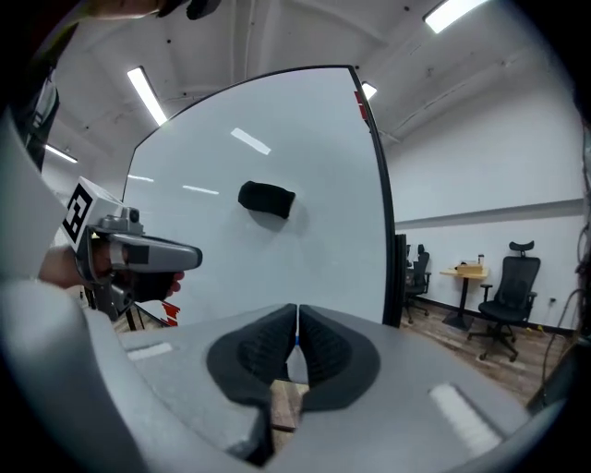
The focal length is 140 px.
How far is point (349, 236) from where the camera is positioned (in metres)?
0.27

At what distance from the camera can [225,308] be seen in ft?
0.98

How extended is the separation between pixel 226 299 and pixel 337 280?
0.864 feet

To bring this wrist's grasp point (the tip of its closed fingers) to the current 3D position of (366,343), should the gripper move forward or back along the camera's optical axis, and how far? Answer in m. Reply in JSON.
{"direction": "back", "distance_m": 0.055}

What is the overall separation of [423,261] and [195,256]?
2.76 metres

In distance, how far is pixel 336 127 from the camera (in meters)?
0.28

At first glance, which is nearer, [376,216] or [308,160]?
[376,216]

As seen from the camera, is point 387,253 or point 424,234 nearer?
point 387,253

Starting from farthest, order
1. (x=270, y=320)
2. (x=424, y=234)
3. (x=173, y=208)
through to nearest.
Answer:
1. (x=424, y=234)
2. (x=173, y=208)
3. (x=270, y=320)

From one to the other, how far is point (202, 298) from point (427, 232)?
295.3 cm

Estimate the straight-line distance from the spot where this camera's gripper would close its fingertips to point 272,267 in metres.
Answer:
0.19

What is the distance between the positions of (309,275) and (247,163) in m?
0.30

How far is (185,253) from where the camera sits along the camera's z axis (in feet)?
0.41

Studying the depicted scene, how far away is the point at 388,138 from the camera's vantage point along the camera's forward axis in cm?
219.8

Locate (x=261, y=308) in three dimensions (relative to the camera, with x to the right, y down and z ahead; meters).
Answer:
(-0.079, 0.162, 0.286)

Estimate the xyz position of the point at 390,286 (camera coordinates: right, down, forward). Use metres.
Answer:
(0.192, 0.106, 0.246)

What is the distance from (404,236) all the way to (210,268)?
444mm

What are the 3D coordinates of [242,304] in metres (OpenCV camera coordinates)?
(-0.128, 0.161, 0.294)

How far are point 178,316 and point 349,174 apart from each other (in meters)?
0.62

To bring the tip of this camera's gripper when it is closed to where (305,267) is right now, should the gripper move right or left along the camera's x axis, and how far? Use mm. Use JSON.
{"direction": "right", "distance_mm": 24}

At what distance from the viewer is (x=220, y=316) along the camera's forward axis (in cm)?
30.2

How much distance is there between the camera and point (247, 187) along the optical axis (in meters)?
0.26

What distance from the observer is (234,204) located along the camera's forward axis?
12.15 inches

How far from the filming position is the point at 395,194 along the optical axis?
2406 mm

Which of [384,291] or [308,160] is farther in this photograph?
[308,160]

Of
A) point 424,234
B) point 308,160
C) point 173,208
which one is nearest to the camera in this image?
point 308,160

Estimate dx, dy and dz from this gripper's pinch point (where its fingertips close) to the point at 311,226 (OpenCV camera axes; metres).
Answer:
(0.037, -0.071, 0.172)
